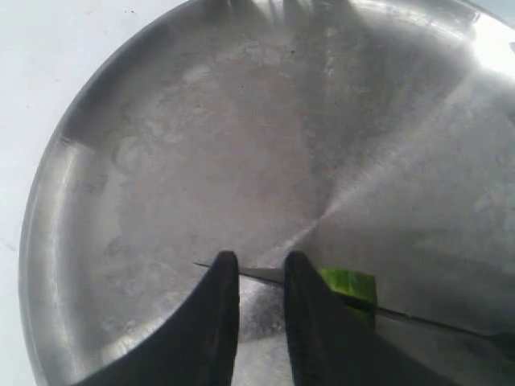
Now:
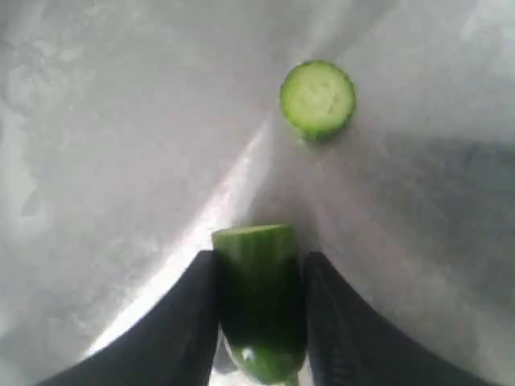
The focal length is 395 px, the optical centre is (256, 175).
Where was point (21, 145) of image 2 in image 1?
[117, 197]
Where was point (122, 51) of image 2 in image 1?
[211, 146]
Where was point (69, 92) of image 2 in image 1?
[164, 167]
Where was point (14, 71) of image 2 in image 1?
[127, 140]
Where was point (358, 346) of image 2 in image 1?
on the gripper
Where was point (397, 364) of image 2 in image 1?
on the gripper
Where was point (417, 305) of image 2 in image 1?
out of view
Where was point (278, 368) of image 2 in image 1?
out of view
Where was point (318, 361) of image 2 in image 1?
on the gripper
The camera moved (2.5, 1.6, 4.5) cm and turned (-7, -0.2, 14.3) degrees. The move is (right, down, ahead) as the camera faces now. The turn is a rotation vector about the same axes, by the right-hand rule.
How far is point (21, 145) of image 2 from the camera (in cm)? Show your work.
Same point in image 1: (117, 197)
Lens distortion: small
Corrected for the turn = (117, 197) rotated by (7, 0.2, -14.3) degrees = (123, 183)
Parallax in x = 123 - 21 = 102 px
Pixels from centre = 123 - 256 = -133 px
Depth = (focal length · move right - pixels from centre · move ahead) / parallax = (395 · 2.5 - (-133) · 4.5) / 102 = (987.5 - (-598.5)) / 102 = 1586 / 102 = 15.5 cm
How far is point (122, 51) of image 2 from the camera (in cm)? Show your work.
Same point in image 1: (211, 146)
Lens distortion: small
Corrected for the turn = (211, 146) rotated by (7, 0.2, -14.3) degrees = (200, 109)
Parallax in x = 200 - 122 = 78 px
Pixels from centre = 200 - 256 = -56 px
Depth = (focal length · move right - pixels from centre · move ahead) / parallax = (395 · 2.5 - (-56) · 4.5) / 78 = (987.5 - (-252)) / 78 = 1239.5 / 78 = 15.9 cm
